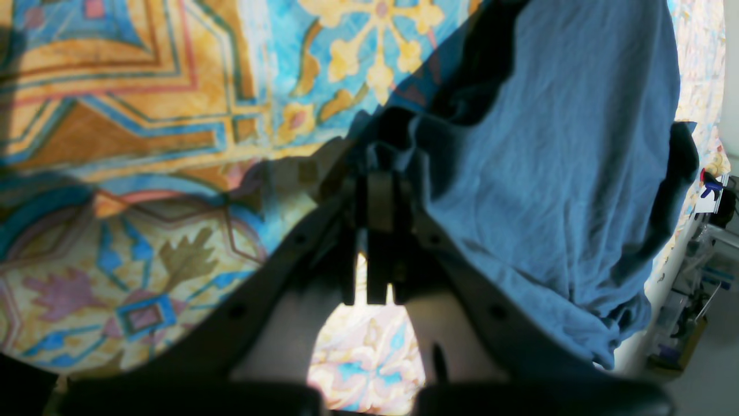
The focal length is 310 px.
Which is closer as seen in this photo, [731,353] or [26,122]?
[26,122]

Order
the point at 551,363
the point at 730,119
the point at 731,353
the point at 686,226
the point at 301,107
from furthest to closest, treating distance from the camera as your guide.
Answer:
the point at 731,353
the point at 686,226
the point at 730,119
the point at 301,107
the point at 551,363

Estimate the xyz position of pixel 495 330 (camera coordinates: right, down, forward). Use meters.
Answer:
(0.023, 0.023, 0.060)

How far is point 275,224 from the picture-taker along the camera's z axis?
11.2 cm

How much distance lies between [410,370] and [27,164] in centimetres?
19.7

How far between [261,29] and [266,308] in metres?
0.08

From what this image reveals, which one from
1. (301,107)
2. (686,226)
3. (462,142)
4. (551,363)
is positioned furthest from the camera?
(686,226)

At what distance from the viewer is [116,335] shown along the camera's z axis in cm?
9.1

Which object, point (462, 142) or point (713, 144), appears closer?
point (462, 142)

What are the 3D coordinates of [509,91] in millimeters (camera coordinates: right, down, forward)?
(61, -54, 142)

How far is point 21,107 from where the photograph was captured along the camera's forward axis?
0.07 metres

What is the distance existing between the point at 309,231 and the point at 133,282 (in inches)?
2.11

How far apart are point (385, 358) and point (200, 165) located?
0.14 m

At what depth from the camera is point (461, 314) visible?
6.5 centimetres

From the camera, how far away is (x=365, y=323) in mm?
158

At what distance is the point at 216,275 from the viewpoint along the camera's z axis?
0.10 metres

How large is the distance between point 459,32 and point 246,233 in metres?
0.12

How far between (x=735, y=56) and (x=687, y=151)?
42.3 centimetres

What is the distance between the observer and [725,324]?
52.49 inches

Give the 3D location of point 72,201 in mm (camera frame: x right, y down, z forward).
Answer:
(-75, -2, 76)

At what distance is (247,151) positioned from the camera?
0.10 m

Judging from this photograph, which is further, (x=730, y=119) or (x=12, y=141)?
(x=730, y=119)

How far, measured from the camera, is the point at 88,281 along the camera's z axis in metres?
0.08
